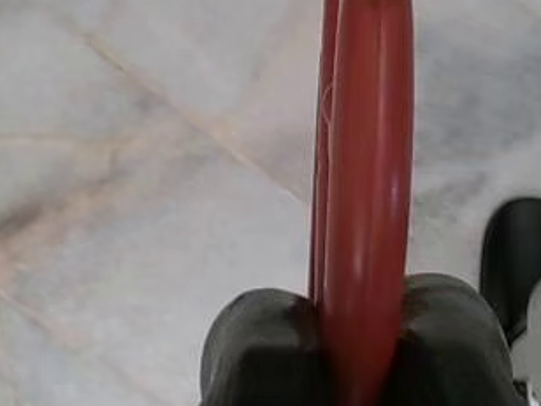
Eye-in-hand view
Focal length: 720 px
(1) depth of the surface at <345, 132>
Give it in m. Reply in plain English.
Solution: The depth of the surface at <345, 132> is 0.075 m.
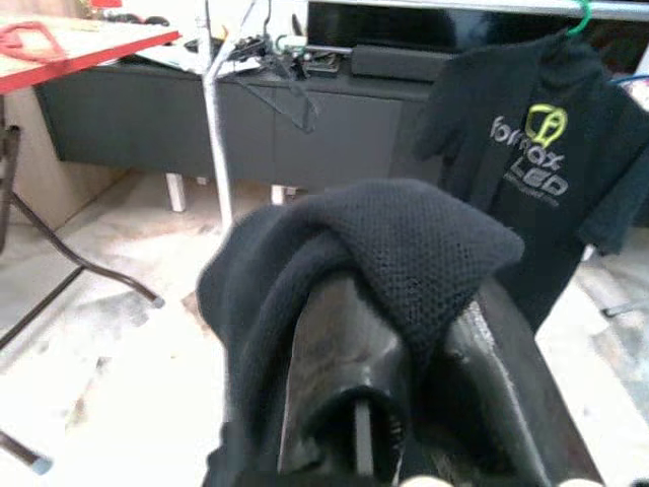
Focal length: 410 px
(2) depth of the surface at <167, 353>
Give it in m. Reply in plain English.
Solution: The depth of the surface at <167, 353> is 1.027 m.
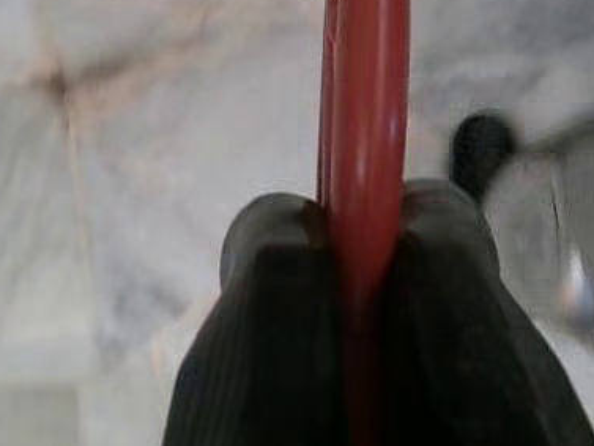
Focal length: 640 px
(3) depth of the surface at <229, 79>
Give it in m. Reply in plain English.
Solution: The depth of the surface at <229, 79> is 0.592 m.
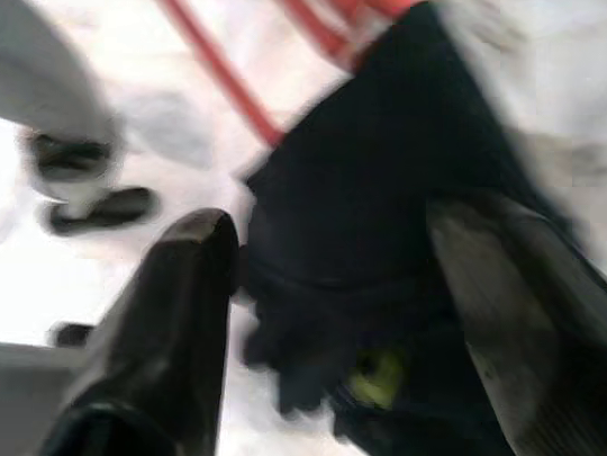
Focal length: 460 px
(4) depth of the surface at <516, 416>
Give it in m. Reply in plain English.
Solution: The depth of the surface at <516, 416> is 0.072 m.
